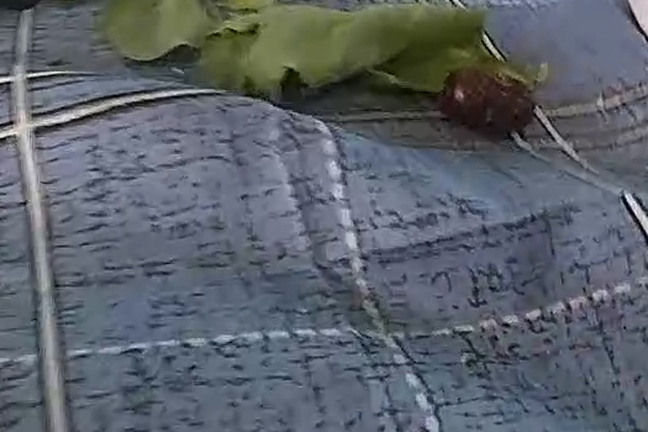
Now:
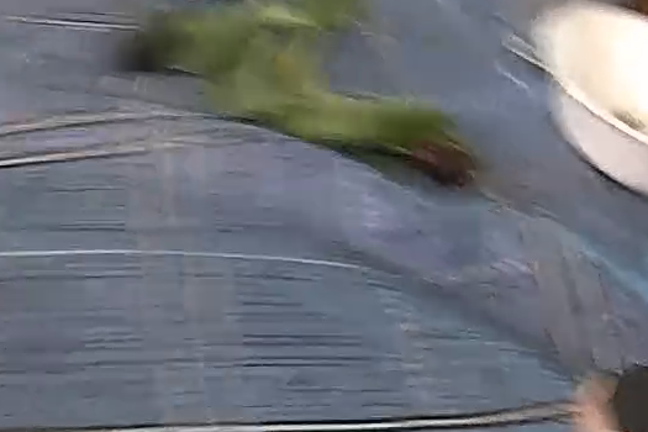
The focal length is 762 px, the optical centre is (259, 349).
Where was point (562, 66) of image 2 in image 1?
out of view
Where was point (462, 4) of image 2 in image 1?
out of view
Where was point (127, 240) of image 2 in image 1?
out of view
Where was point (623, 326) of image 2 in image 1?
out of view
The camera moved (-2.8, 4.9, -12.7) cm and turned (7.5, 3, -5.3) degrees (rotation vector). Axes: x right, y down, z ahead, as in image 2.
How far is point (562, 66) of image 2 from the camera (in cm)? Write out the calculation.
Same point in image 1: out of view, so can't triangulate
Depth ≈ 38.1 cm
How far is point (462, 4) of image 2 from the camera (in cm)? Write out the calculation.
Same point in image 1: out of view, so can't triangulate
Depth ≈ 52.1 cm
